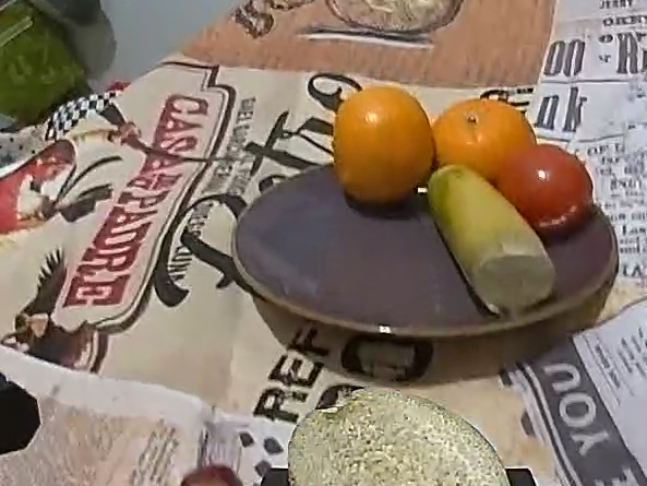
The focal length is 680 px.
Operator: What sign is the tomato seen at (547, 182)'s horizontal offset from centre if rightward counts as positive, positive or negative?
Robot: positive
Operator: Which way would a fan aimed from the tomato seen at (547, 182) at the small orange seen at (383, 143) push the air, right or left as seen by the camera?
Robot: left
